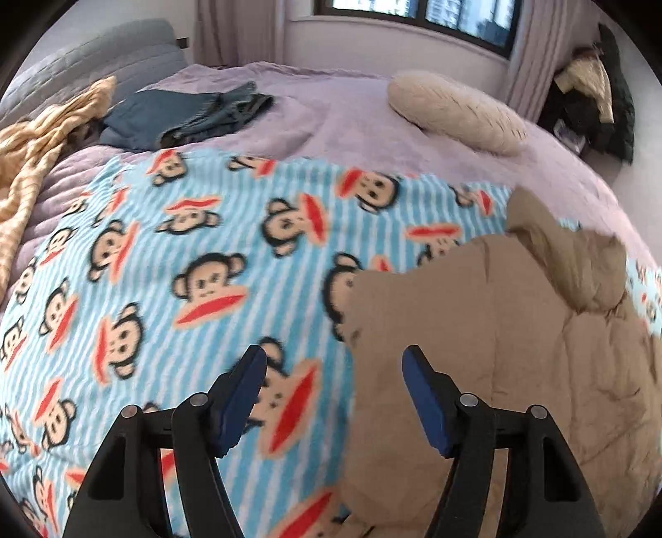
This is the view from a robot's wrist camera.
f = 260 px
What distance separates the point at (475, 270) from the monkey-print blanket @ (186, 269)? 259 mm
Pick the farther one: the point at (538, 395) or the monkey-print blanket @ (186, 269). the monkey-print blanket @ (186, 269)
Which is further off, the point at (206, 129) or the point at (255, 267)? the point at (206, 129)
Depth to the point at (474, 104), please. 358 mm
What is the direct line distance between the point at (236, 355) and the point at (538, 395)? 231 mm
